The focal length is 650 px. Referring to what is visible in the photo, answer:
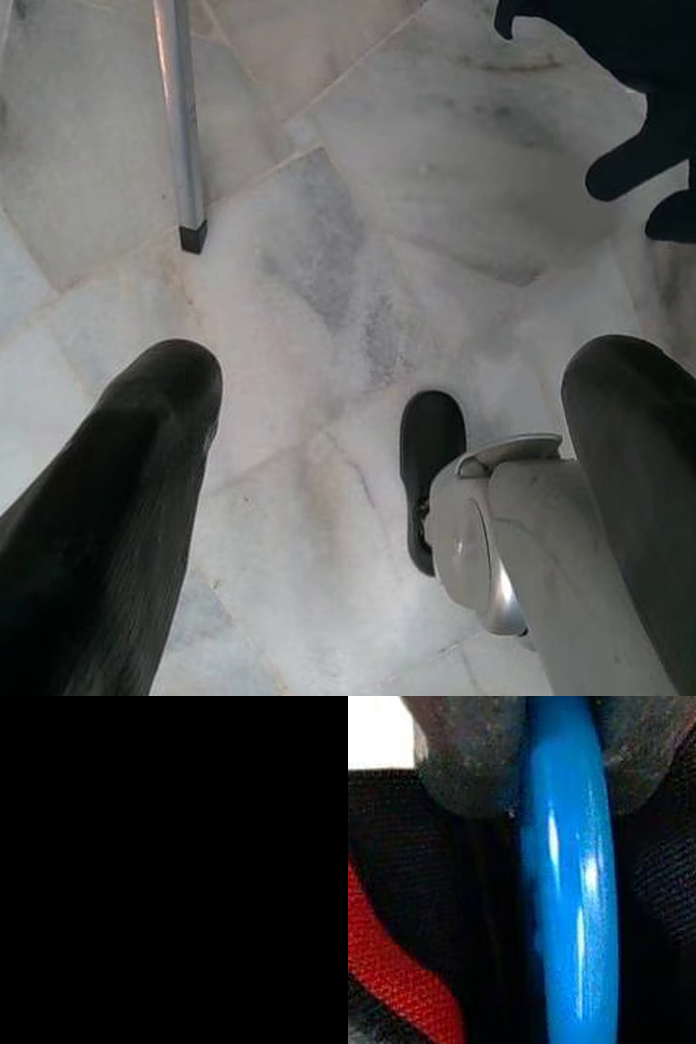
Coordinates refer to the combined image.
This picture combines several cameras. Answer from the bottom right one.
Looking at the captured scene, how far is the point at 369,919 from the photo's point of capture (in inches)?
3.41

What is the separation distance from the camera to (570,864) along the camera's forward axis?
73 mm

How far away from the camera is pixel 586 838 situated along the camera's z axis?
0.072 m

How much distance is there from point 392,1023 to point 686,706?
5.3 cm

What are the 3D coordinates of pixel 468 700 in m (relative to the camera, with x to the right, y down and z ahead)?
(-0.005, -0.017, 0.066)

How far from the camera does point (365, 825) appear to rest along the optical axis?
9.0cm

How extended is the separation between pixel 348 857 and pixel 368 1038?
2.4 cm

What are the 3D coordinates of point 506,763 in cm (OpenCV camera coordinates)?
(-0.2, -1.3, 7.7)

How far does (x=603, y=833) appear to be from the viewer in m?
0.073

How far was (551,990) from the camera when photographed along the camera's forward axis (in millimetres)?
83

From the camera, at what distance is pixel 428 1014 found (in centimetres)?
8.7

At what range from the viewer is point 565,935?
7.9cm

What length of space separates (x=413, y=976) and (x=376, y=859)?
1.7cm

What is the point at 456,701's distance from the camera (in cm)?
6.6

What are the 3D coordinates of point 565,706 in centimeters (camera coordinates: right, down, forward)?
(0.5, -1.8, 7.1)

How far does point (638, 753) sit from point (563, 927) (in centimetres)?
2.3
